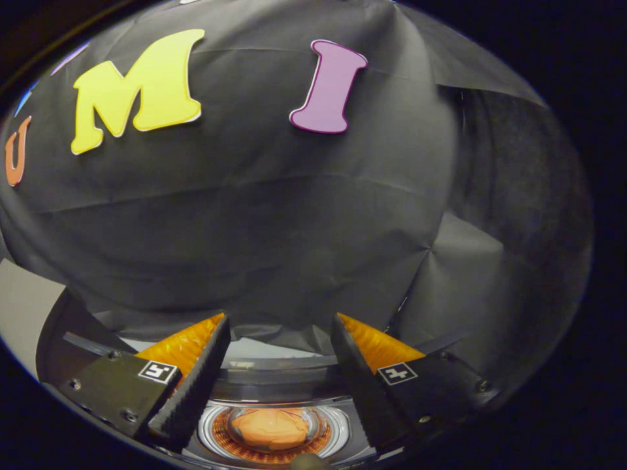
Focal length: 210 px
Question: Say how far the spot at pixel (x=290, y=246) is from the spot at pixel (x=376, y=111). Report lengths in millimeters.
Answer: 460mm.

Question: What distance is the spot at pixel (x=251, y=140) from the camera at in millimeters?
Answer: 376mm.

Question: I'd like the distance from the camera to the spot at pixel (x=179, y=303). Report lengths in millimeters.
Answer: 625mm.

